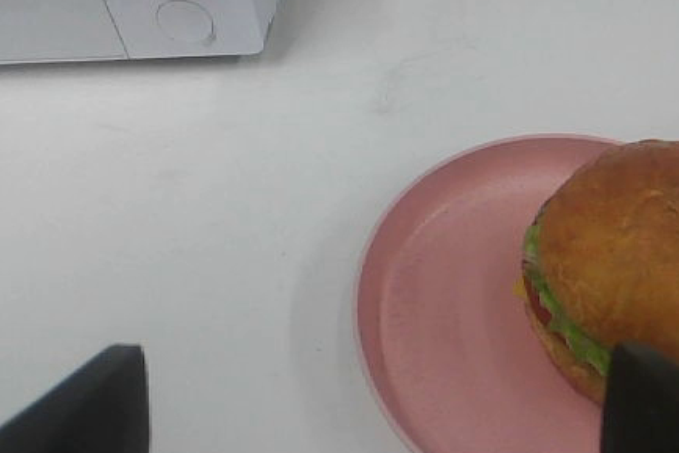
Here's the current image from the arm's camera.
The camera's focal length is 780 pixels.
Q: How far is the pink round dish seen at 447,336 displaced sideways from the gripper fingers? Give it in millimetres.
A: 41 millimetres to the right
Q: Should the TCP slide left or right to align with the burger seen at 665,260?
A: right
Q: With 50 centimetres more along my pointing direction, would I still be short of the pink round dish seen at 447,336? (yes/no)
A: no
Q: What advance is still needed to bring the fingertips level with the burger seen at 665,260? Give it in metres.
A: 0.169 metres
